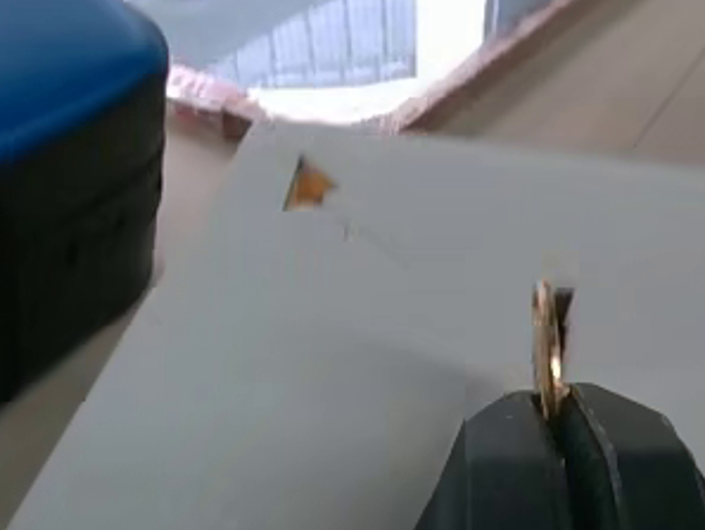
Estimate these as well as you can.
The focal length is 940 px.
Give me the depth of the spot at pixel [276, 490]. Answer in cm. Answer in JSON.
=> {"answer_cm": 10.7}
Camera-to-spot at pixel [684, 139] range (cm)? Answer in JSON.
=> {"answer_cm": 43.5}
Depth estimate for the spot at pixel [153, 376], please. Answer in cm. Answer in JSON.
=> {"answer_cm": 12.2}
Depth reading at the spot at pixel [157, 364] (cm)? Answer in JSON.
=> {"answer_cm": 12.3}
